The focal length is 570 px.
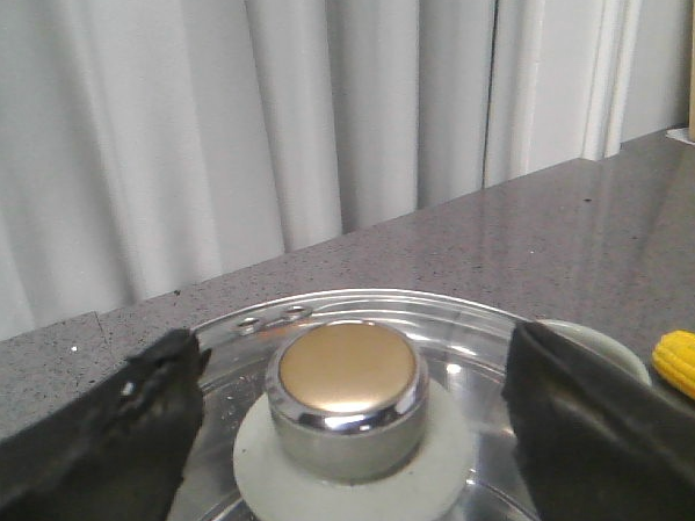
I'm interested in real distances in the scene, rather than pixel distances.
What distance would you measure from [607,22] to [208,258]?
599mm

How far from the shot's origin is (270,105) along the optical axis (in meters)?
0.577

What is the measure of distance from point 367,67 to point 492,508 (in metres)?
0.488

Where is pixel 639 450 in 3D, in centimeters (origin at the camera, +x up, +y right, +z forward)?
(-2.3, 3.6, 7.2)

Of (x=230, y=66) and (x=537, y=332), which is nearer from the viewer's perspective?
(x=537, y=332)

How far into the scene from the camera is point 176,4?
1.500ft

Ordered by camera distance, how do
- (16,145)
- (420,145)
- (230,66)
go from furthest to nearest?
1. (420,145)
2. (230,66)
3. (16,145)

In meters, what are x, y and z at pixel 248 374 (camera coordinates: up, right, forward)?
(-0.052, -0.045, 0.267)

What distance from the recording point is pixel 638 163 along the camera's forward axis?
81.6 centimetres

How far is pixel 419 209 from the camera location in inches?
29.45

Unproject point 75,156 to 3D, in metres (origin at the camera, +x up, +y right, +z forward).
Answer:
(0.091, -0.236, 0.498)

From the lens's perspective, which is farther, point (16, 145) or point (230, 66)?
point (230, 66)

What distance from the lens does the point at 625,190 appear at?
0.734 metres

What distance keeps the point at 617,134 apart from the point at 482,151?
9.36 inches

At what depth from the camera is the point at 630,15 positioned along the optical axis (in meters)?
0.746

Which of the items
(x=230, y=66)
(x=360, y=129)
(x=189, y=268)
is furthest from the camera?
(x=360, y=129)

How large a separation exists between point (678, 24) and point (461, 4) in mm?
417

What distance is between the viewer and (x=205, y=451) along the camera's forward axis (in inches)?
10.42

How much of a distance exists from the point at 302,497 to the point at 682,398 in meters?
0.350

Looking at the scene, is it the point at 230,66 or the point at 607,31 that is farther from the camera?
the point at 607,31

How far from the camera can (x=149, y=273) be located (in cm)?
56.8

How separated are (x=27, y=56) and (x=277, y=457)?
1.403 feet

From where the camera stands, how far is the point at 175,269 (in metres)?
0.576
